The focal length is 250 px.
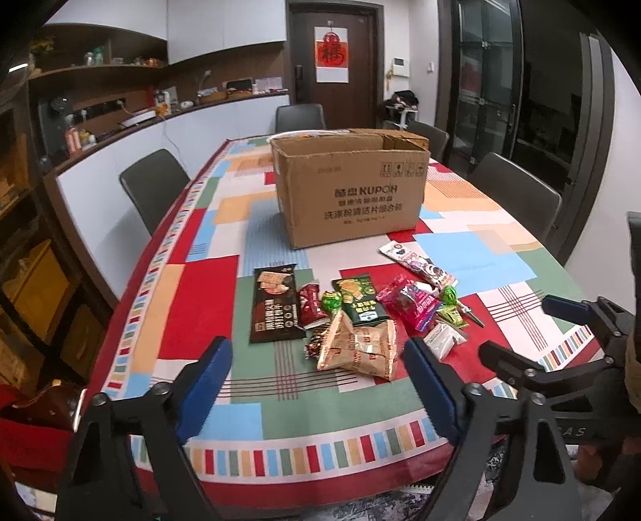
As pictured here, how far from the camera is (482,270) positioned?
1.140ft

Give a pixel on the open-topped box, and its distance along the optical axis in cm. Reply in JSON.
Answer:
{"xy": [347, 188], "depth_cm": 34.1}

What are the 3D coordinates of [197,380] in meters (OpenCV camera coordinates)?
(-0.044, 0.039, 0.076)

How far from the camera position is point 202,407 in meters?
0.075

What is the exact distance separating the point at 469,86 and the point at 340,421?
2.248 meters

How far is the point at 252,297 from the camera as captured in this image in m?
0.323

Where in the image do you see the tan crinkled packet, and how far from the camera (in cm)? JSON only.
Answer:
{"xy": [359, 350], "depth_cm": 22.5}

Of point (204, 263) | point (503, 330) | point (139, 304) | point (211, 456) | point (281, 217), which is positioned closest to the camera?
point (211, 456)

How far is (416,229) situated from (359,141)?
0.674 ft

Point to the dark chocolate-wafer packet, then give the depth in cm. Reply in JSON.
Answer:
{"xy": [275, 307], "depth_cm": 29.0}

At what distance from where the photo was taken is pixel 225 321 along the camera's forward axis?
0.294 m

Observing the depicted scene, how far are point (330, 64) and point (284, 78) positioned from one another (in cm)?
55.3

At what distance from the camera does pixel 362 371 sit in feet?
0.755

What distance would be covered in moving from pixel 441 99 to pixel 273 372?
2.323 m

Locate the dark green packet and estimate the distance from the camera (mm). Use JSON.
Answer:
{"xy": [359, 299], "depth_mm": 300}

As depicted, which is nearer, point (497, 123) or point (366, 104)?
point (497, 123)

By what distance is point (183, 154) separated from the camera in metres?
1.583

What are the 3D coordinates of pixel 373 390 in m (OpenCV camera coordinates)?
(0.057, 0.118, 0.225)

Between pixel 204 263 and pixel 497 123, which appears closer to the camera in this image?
pixel 204 263

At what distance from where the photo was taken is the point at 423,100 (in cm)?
177.0

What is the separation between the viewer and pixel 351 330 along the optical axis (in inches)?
9.45
